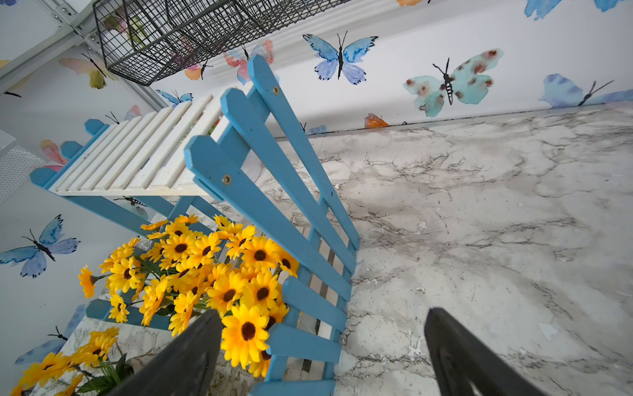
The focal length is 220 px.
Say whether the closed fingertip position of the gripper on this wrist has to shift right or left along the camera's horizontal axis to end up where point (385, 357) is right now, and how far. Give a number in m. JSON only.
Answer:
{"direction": "right", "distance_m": 0.084}

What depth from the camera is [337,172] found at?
0.48m

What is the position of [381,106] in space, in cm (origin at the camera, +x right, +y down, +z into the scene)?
(14.1, -18.6, 48.9)

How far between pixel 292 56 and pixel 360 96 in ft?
0.54

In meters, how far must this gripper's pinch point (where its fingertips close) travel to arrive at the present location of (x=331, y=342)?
0.21

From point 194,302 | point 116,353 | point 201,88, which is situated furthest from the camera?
point 201,88

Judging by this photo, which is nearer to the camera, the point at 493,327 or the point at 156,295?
the point at 156,295

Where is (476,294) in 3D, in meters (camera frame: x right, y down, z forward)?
(0.198, 0.114, 0.275)

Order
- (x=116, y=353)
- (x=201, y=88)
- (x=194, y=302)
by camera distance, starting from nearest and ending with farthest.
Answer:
(x=194, y=302) < (x=116, y=353) < (x=201, y=88)

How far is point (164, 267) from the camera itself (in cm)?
28.7

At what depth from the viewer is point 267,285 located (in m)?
0.21

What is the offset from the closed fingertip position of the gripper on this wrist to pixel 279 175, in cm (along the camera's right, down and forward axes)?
(-3.2, -6.7, 8.3)

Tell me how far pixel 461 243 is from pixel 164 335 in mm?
547

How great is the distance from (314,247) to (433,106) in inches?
15.49

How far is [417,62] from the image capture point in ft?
1.31

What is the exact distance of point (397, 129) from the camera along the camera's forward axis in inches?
19.00

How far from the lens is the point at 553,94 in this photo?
372mm

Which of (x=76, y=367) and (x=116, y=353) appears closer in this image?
(x=76, y=367)

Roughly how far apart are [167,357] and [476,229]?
367 mm

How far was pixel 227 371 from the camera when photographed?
344 mm

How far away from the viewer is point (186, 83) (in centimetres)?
63.5

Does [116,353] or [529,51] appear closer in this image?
[529,51]

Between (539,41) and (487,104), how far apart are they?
10.6 centimetres

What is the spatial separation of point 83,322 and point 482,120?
983mm

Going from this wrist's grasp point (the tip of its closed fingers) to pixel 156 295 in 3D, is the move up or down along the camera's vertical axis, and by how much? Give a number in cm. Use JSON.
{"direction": "down", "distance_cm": 4.0}

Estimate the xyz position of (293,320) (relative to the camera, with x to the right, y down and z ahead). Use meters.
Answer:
(-0.022, 0.107, 0.205)

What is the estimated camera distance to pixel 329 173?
489 mm
